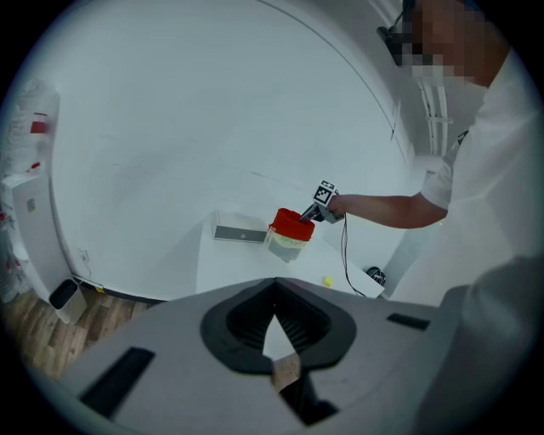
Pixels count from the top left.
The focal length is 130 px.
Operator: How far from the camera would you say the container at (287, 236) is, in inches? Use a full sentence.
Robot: The container at (287, 236) has a depth from the camera of 19.4 inches.
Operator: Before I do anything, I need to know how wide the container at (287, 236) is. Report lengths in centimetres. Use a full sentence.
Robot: In reality, the container at (287, 236) is 16.5 centimetres wide.
